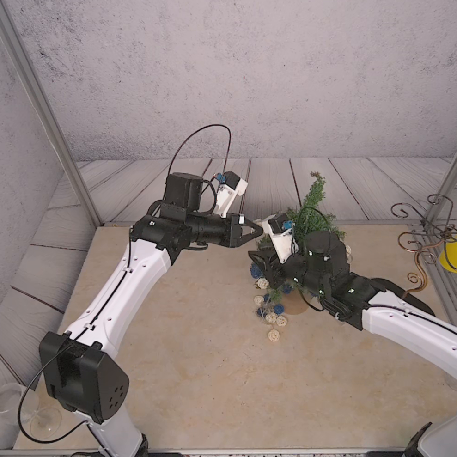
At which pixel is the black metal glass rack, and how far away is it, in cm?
(434, 222), 124.2 cm
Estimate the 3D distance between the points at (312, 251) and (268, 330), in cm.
42.8
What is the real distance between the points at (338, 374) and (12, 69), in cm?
109.5
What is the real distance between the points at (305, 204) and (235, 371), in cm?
45.8
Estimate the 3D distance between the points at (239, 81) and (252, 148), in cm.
20.3
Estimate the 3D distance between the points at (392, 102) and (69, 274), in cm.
106.6
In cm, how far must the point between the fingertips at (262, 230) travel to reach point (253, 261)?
6.8
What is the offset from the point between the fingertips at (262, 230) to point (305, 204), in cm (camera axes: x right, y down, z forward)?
9.2, -5.6, 1.0
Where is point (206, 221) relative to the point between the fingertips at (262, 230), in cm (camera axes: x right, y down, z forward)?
-11.1, -1.3, -8.5
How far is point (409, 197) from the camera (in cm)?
119.7
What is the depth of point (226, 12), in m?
0.79
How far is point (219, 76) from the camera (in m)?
0.90
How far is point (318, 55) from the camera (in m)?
0.86
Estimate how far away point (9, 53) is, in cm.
81.7
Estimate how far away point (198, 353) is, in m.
0.93
